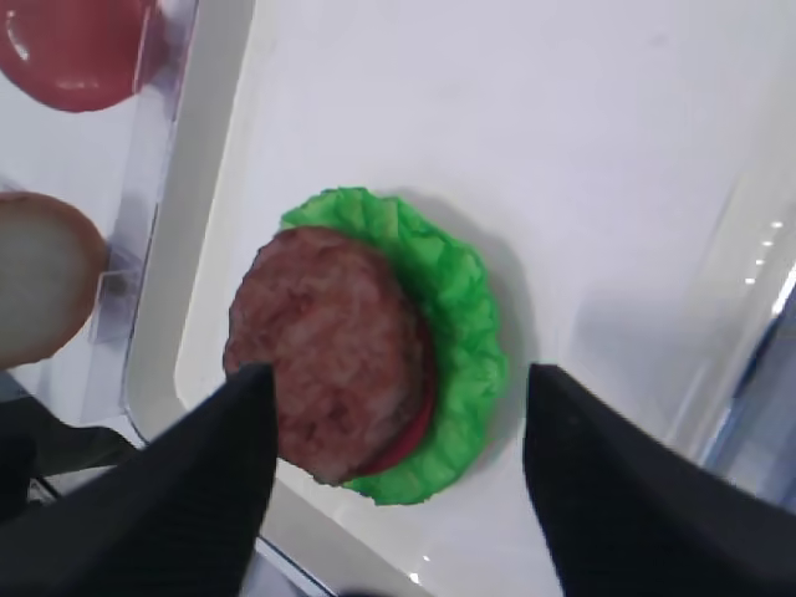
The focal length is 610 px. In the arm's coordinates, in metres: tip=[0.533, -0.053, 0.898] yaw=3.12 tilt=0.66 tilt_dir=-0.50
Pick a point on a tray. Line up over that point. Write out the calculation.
Tray: pixel (578, 139)
Going straight down, the gripper lands at: (575, 327)
Gap right in the image: about -0.001 m
Gap up in the image: about 0.064 m
Image right, in the arm's axes = (cos(yaw), sin(yaw)) = (cos(3.12), sin(3.12)) = (-1.000, 0.022)
Image up, in the arm's axes = (-sin(yaw), cos(yaw)) = (-0.022, -1.000)
Move = gap right * image right + gap up * image up = -0.001 * (-1.000, 0.022) + 0.064 * (-0.022, -1.000) = (0.000, -0.064) m
Target = tip + move = (0.533, -0.053) + (0.000, -0.064) = (0.533, -0.117) m
Length of the move = sqrt(0.000^2 + (-0.064)^2) = 0.064 m
Lined up before moving (within 0.02 m)? 0.064 >= 0.02, so no
